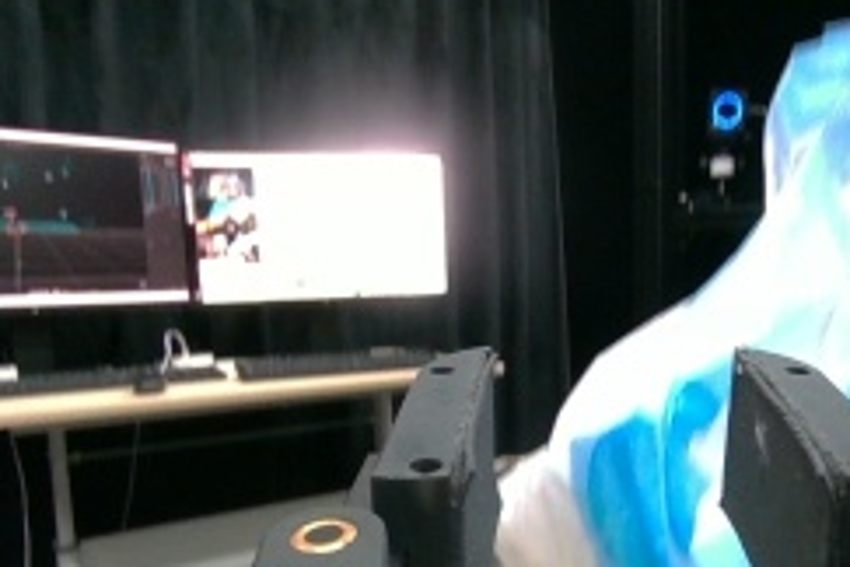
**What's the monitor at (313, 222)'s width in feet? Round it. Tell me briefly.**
1 ft wide.

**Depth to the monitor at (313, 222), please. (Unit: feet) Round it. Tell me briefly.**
Roughly 6 ft.

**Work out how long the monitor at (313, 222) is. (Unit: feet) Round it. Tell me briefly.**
Somewhere around 2 ft.

